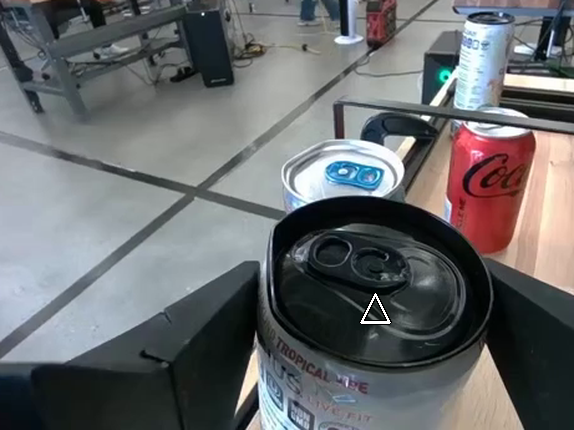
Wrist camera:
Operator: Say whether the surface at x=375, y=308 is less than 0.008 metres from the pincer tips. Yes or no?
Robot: No
